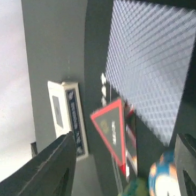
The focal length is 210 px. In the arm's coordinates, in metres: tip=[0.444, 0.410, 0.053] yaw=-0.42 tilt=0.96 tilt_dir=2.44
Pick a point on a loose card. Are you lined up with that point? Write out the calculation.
Loose card: at (151, 62)
Going straight down, the gripper lands at: (182, 121)
Offset right in the image ~ -0.023 m
Offset up in the image ~ 0.030 m
Image right, in the arm's axes = (cos(yaw), sin(yaw)) = (cos(-0.42), sin(-0.42)) = (0.913, -0.408)
Image up, in the arm's axes = (-sin(yaw), cos(yaw)) = (0.408, 0.913)
Move = offset right * image right + offset up * image up = -0.023 * (0.913, -0.408) + 0.030 * (0.408, 0.913) = (-0.009, 0.037) m
Target = tip + move = (0.444, 0.410) + (-0.009, 0.037) = (0.435, 0.447) m
Distance to move = sqrt((-0.009)**2 + 0.037**2) = 0.038 m
Lined up (within 0.02 m)? 0.038 >= 0.02, so no
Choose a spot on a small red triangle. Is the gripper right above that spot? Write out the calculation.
Small red triangle: at (111, 130)
Going straight down, the gripper lands at: (182, 121)
Offset right in the image ~ -0.061 m
Offset up in the image ~ -0.030 m
Image right, in the arm's axes = (cos(yaw), sin(yaw)) = (cos(-0.42), sin(-0.42)) = (0.913, -0.408)
Image up, in the arm's axes = (-sin(yaw), cos(yaw)) = (0.408, 0.913)
Move = offset right * image right + offset up * image up = -0.061 * (0.913, -0.408) + (-0.030) * (0.408, 0.913) = (-0.068, -0.003) m
Target = tip + move = (0.444, 0.410) + (-0.068, -0.003) = (0.376, 0.407) m
Distance to move = sqrt((-0.068)**2 + (-0.003)**2) = 0.068 m
Lined up (within 0.02 m)? 0.068 >= 0.02, so no
